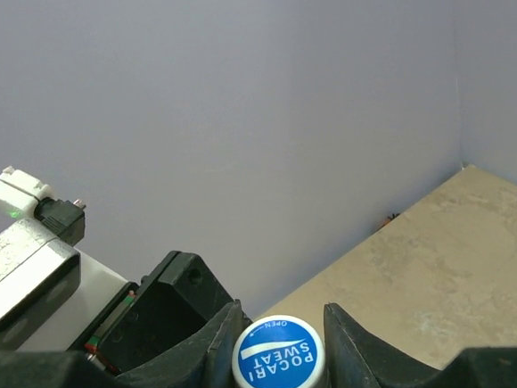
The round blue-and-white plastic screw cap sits 3.7 cm from the gripper's fingertips.
